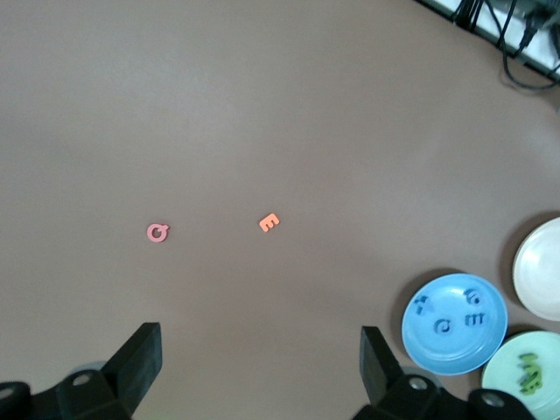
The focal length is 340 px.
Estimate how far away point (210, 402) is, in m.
0.649
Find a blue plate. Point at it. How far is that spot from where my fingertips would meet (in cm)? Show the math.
Where the fingertips would meet: at (261, 341), depth ~ 16.4 cm
Blue plate: at (456, 317), depth ~ 63.7 cm
Ahead = object depth - fingertip depth = 63.7 - 16.4 = 47.3 cm
Right of the fingertips ~ 33.8 cm
Down from the fingertips ~ 13.4 cm
Distance = sqrt(ahead**2 + right**2 + down**2) = sqrt(47.3**2 + 33.8**2 + 13.4**2) = 59.7 cm
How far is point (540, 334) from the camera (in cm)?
63.9
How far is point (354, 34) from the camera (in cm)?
56.7
